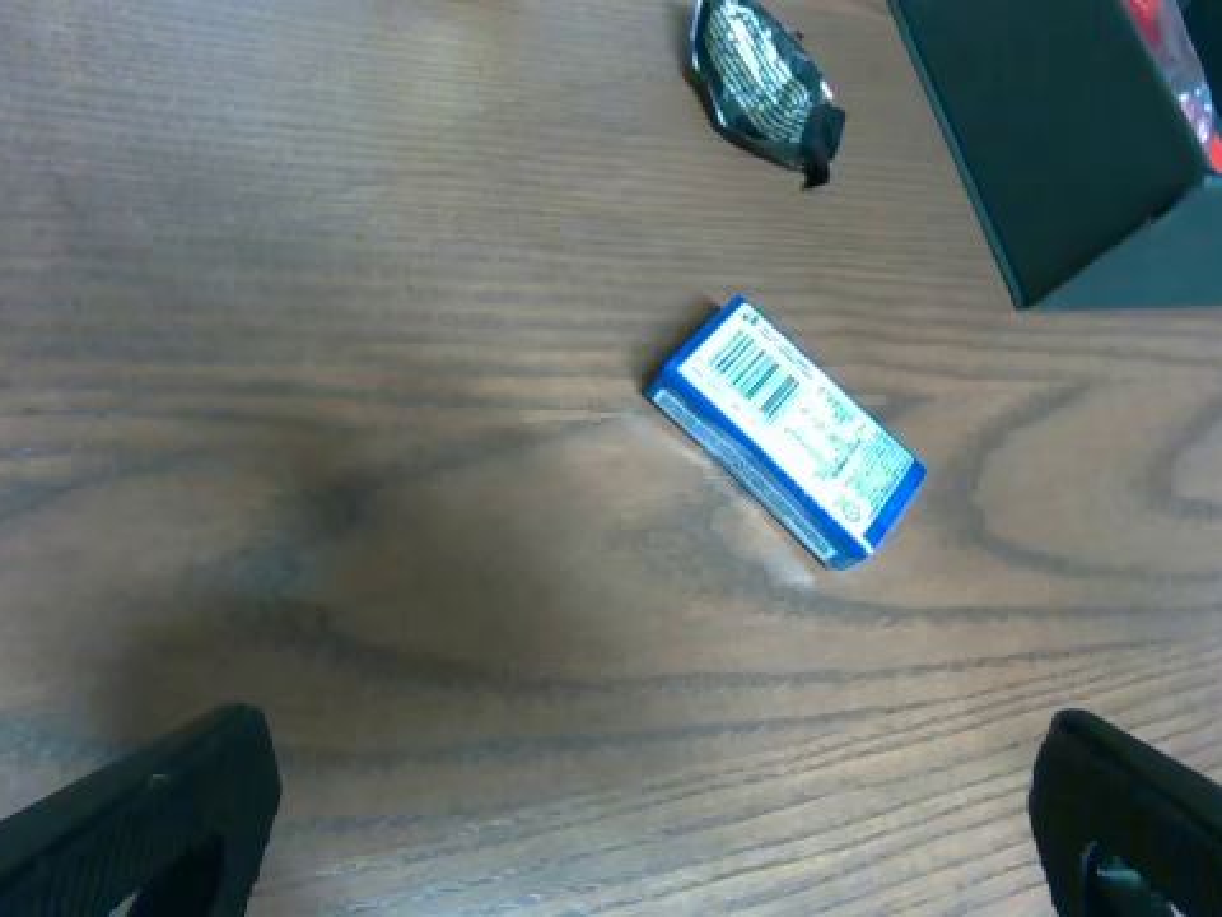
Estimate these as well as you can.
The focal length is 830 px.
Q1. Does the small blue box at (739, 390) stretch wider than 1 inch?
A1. yes

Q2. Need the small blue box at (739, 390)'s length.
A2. roughly 3.0 inches

